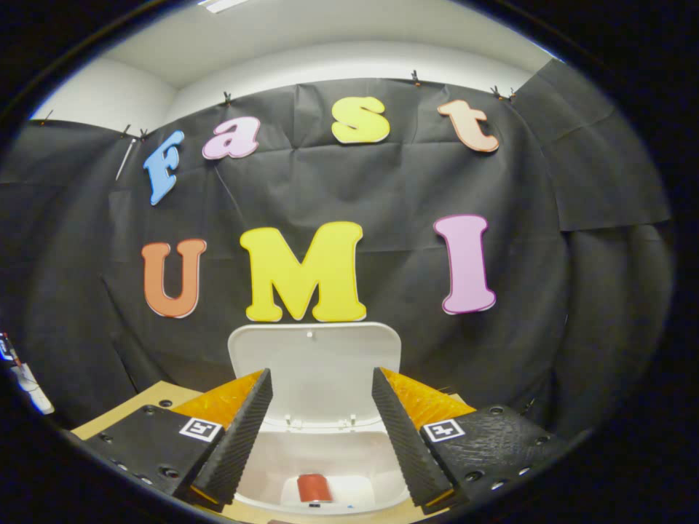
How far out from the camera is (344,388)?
235 millimetres

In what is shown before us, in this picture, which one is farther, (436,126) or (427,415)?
(436,126)

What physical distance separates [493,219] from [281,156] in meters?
0.673

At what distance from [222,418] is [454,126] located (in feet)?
2.942

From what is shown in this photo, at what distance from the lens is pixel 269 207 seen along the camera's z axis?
0.625 meters

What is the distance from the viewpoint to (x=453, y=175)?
607 mm

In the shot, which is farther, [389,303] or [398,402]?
[389,303]

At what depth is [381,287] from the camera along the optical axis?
62.0cm

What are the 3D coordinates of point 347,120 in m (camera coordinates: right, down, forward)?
(0.009, -0.534, 0.637)

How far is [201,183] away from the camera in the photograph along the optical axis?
629mm

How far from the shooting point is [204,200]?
62.7 centimetres

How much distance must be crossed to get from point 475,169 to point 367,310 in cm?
59.0

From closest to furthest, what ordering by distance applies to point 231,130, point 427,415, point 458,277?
1. point 427,415
2. point 458,277
3. point 231,130

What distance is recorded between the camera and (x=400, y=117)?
2.077 feet

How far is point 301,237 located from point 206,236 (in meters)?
0.314

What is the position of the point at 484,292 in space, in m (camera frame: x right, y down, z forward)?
(0.381, 0.091, 0.567)

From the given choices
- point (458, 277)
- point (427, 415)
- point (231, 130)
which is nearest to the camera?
point (427, 415)

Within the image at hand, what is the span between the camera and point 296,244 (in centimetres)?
62.3

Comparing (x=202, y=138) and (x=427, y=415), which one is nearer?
(x=427, y=415)

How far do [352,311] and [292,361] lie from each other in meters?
0.400

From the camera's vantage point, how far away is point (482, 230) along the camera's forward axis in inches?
22.83

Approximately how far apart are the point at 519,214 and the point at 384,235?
454mm

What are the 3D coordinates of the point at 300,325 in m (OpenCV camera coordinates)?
(-0.049, 0.074, 0.225)
